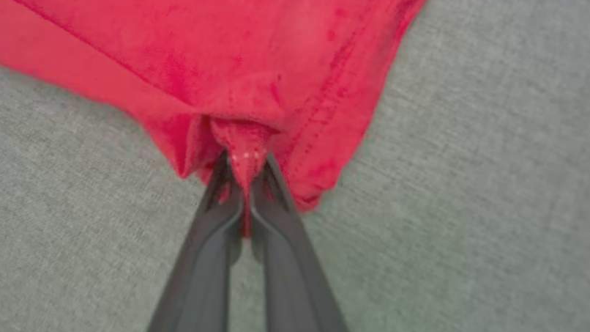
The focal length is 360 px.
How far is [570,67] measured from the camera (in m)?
0.145

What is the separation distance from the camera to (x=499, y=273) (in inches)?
5.05

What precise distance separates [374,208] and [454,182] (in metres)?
0.029

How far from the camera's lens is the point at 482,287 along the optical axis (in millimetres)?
127

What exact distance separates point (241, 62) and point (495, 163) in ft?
0.310

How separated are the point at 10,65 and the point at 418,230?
158mm

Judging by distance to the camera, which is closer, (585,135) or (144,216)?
(144,216)

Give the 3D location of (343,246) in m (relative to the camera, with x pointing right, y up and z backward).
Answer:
(0.015, -0.026, -0.123)

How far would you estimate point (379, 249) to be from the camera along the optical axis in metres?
0.125

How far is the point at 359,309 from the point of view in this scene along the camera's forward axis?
122 millimetres

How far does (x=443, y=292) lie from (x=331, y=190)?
0.047m

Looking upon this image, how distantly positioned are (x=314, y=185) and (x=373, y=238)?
0.086 ft

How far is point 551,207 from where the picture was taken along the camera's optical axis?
0.134 meters

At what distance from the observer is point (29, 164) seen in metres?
0.117

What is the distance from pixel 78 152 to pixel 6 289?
0.054 m

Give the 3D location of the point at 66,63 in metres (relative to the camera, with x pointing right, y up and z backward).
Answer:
(-0.082, 0.037, -0.117)

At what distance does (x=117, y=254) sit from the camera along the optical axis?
117mm

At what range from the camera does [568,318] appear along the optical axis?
12.9 cm

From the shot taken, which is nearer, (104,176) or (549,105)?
(104,176)

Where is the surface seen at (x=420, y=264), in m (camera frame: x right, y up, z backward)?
(0.040, -0.032, -0.126)
